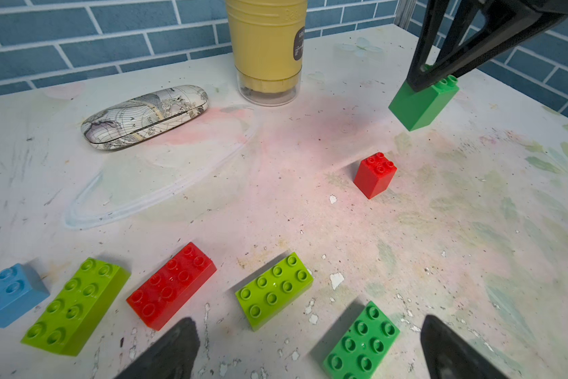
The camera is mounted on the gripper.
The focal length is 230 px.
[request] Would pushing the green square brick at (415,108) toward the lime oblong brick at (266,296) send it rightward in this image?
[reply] no
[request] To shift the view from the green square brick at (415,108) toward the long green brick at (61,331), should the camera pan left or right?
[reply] left
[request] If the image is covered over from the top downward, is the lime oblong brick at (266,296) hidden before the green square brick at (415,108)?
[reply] no
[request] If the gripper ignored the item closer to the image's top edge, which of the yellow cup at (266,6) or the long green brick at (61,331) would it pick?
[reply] the long green brick
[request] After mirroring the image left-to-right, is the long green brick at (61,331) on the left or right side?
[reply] right
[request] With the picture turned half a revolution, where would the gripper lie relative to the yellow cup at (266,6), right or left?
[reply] left
